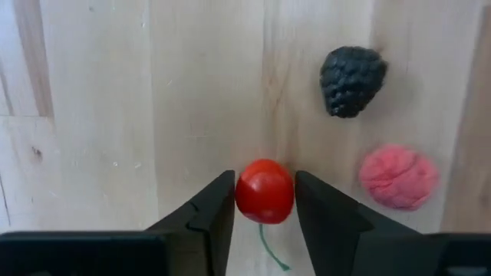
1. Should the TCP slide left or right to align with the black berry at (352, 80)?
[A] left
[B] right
B
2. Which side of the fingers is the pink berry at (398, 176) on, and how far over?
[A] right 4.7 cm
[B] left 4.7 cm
A
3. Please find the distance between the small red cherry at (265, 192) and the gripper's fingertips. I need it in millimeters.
15 mm
